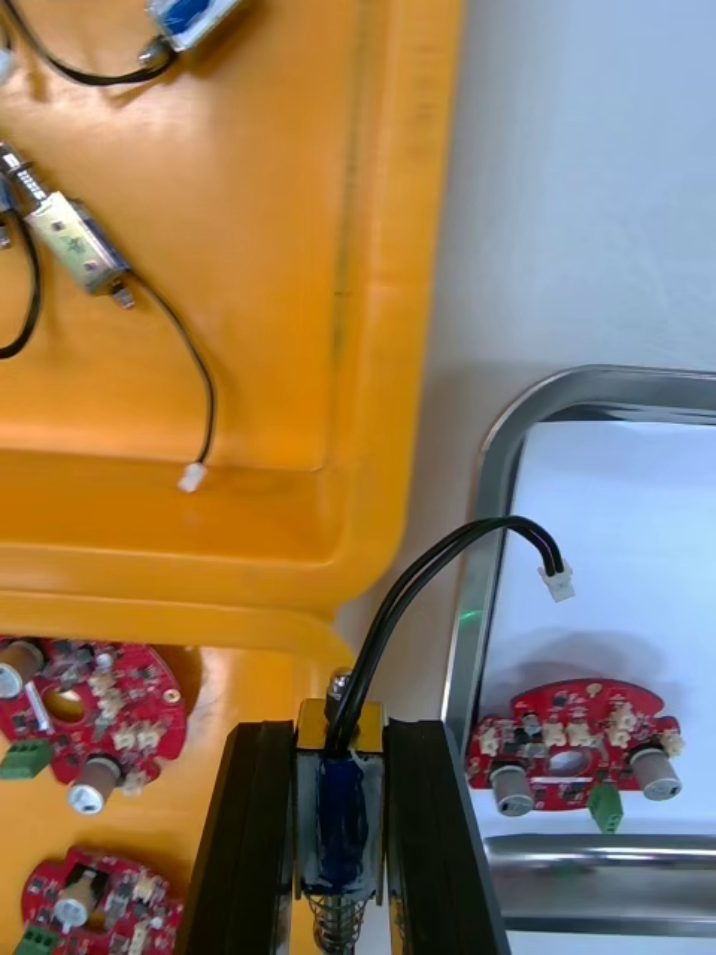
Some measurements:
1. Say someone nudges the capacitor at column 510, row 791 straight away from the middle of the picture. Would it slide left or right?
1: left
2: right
2: right
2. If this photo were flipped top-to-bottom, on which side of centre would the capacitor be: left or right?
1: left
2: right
2: right
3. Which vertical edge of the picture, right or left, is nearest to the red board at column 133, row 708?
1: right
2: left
2: left
